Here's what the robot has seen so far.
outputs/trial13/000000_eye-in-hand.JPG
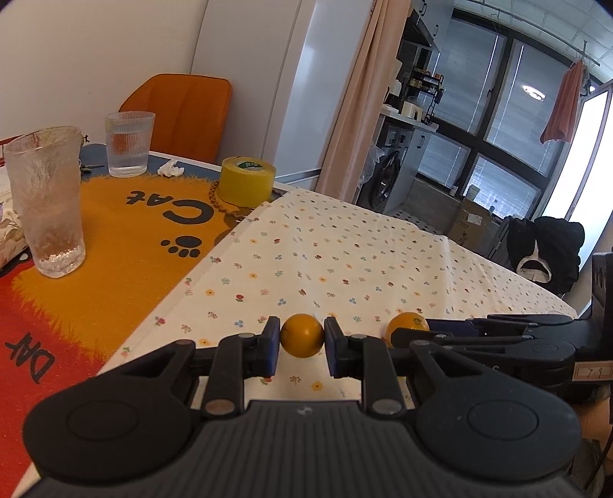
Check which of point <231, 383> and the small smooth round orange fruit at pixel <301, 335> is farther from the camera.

small smooth round orange fruit at pixel <301, 335>

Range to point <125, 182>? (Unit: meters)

0.370

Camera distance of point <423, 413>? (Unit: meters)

0.054

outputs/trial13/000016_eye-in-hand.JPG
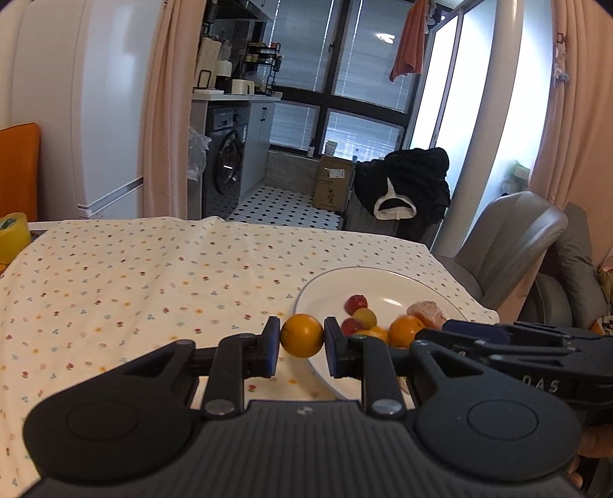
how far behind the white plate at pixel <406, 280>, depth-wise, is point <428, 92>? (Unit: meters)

1.564

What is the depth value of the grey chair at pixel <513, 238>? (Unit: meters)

0.883

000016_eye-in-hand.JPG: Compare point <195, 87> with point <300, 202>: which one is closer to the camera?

point <195, 87>

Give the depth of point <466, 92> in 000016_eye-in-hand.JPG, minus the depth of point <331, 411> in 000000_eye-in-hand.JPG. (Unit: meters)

1.175

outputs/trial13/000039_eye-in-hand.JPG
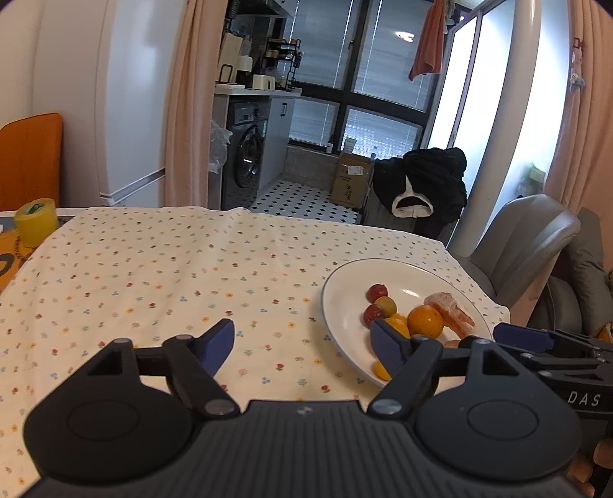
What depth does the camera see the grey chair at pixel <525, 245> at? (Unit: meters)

0.864

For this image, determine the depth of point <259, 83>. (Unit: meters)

1.659

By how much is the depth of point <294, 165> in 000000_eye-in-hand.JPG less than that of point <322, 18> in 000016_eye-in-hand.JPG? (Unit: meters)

1.037

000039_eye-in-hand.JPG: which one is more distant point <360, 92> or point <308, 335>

point <360, 92>

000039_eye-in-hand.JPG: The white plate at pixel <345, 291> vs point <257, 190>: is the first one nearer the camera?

Yes.

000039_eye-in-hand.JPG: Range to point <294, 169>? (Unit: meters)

2.772

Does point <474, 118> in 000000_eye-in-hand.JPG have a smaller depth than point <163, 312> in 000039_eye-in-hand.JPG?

No.

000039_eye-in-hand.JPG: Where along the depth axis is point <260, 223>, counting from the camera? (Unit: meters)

0.459

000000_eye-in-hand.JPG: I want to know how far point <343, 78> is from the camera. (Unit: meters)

0.927

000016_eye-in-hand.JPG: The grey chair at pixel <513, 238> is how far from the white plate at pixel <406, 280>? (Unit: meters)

0.873

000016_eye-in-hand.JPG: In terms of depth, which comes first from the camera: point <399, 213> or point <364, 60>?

point <399, 213>

